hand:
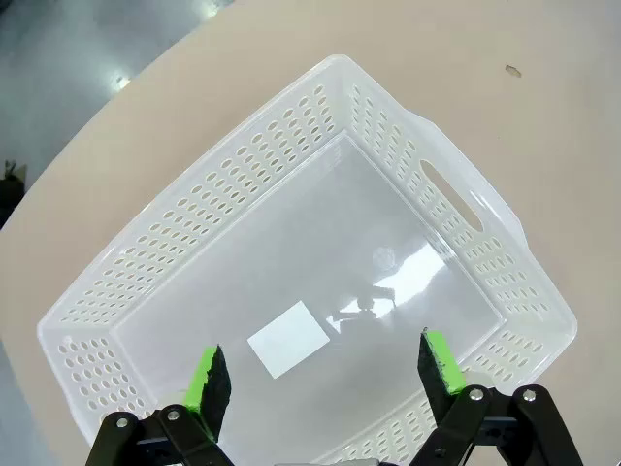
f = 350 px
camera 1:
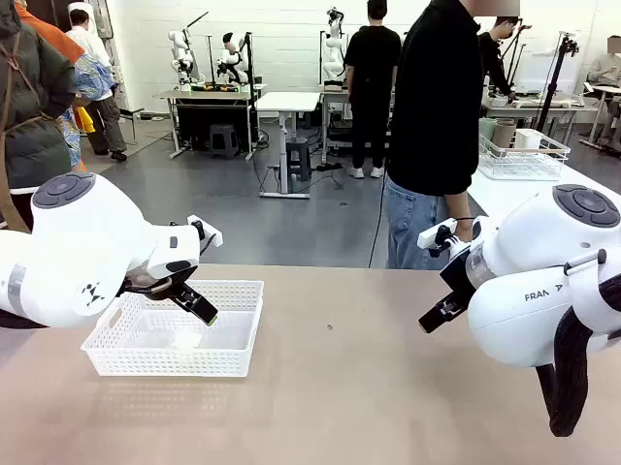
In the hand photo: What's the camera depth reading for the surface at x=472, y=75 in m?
0.244 metres.
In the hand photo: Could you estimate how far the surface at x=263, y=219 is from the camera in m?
0.255 metres.
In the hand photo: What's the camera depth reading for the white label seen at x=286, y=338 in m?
0.242 metres.
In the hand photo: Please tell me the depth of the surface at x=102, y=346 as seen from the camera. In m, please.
0.244 metres.
